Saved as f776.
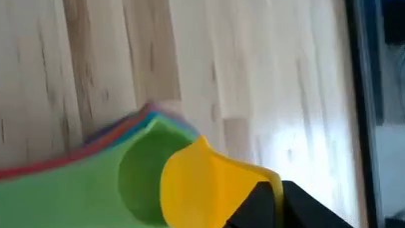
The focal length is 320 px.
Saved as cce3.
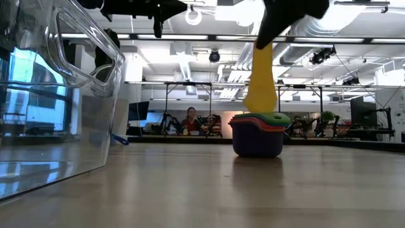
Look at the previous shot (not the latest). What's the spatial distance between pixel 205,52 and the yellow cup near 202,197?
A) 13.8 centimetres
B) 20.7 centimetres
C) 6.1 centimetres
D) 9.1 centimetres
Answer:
B
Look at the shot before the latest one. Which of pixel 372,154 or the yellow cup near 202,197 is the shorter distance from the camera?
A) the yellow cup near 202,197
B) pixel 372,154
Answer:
A
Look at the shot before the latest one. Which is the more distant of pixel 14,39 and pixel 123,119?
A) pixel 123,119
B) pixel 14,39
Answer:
A
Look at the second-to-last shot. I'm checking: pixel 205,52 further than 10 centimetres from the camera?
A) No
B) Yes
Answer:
B
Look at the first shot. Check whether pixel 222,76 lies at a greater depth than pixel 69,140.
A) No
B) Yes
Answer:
B
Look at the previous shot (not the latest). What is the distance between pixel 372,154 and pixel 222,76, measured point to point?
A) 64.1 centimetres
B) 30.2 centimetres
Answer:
B
